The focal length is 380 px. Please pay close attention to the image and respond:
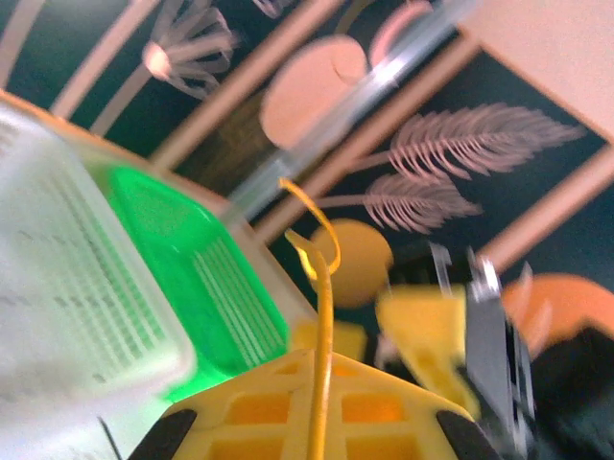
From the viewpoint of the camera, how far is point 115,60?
1.509 ft

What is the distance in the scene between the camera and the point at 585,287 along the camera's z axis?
63.8 centimetres

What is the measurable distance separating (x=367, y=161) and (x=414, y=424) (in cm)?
77.4

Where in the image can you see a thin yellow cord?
(322, 307)

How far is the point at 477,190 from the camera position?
0.721 metres

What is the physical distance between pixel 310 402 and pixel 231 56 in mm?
584

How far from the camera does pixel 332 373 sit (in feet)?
0.259

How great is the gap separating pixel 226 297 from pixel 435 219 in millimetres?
421

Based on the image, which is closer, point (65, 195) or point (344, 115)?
point (65, 195)

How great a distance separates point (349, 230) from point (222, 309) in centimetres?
30.6

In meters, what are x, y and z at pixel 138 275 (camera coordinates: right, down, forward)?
(-0.171, 0.045, 0.388)

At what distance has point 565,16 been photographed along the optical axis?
710 millimetres

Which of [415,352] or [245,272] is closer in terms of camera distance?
[415,352]

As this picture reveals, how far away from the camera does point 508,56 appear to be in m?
0.737

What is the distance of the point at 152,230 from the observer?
25.97 inches

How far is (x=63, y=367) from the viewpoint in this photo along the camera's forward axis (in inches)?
13.98

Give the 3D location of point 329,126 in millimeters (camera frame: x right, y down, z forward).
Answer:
(53, -229, 824)

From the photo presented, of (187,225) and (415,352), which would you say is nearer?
(415,352)
